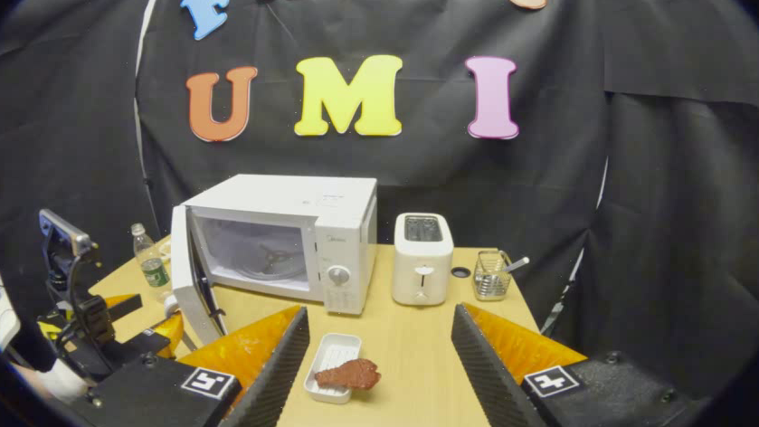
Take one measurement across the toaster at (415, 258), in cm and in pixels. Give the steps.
True size ≈ 11.8 cm
Endpoints: (394, 257), (451, 261)
Apparent size = √((451 - 394)² + (261 - 257)²) = 57 px
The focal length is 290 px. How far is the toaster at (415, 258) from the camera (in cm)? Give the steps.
Depth = focal length × true size / apparent size = 290 × 11.8 / 57 = 60.0 cm
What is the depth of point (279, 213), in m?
0.521
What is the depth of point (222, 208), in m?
0.540
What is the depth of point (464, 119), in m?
0.836
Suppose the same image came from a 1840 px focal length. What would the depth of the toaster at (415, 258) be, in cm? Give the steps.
Depth = focal length × true size / apparent size = 1840 × 11.8 / 57 = 380.9 cm
